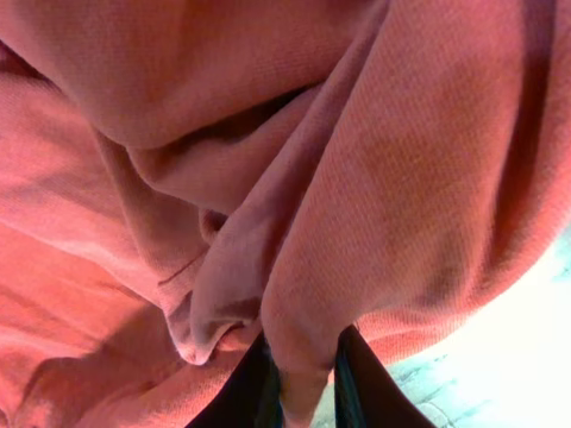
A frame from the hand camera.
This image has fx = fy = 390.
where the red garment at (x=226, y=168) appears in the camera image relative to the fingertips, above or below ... above
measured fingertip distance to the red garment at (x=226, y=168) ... 2 in
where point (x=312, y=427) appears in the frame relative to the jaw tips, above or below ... below
